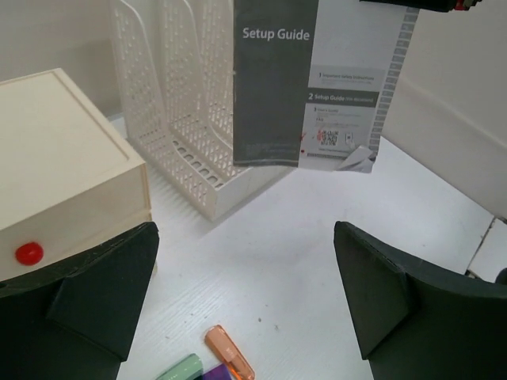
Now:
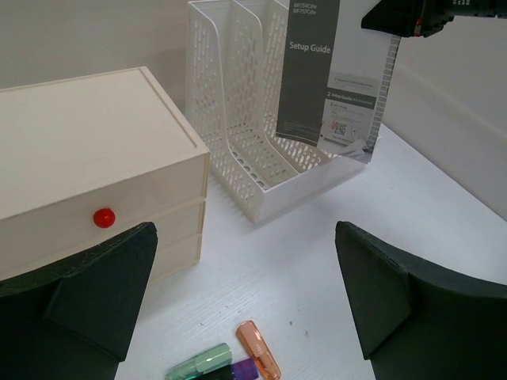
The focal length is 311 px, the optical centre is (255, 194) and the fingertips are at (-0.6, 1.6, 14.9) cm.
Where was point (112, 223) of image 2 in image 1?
[40, 258]
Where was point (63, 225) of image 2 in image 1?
out of view
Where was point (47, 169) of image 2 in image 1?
out of view
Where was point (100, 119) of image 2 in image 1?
[8, 139]
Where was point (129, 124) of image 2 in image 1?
[46, 141]
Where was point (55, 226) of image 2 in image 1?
out of view
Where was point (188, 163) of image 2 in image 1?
[121, 178]
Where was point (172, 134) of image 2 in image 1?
[98, 147]
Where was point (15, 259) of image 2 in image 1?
out of view
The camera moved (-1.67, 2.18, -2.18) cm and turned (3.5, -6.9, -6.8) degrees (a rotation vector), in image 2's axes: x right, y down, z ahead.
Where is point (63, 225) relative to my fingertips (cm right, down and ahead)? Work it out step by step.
Same point in image 1: out of view, so can't triangulate
Estimated depth ≈ 27.3 cm
Right of the camera ≈ -17.1 cm
Down from the camera ≈ 2.7 cm
From the fingertips = (right, down, depth) − fingertips = (-17.1, 2.7, 27.3) − (-0.6, 1.6, 14.9) = (-16.5, 1.1, 12.4) cm
Between the fingers? no
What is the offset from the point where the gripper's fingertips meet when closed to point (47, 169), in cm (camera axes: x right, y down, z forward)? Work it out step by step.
Same point in image 1: out of view, so can't triangulate
Estimated depth ≈ 26.7 cm
Right of the camera ≈ -18.1 cm
Down from the camera ≈ -2.2 cm
From the fingertips = (right, down, depth) − fingertips = (-18.1, -2.2, 26.7) − (-0.6, 1.6, 14.9) = (-17.5, -3.8, 11.8) cm
Between the fingers? no
